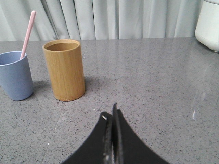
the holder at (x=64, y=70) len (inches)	5.9
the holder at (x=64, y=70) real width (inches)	3.1
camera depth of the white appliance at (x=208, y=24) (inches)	23.9
